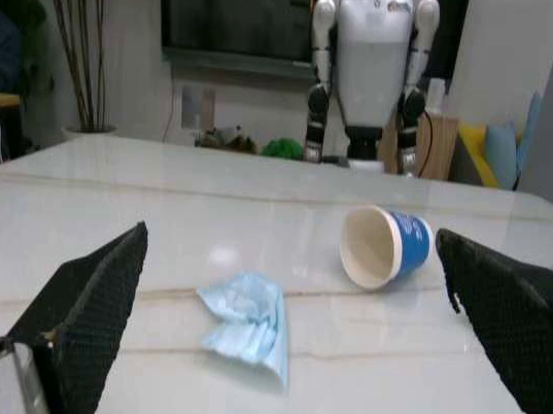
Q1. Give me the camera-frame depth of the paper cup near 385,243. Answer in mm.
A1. It's about 442 mm away.

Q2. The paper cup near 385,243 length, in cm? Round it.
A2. 12 cm, roughly.

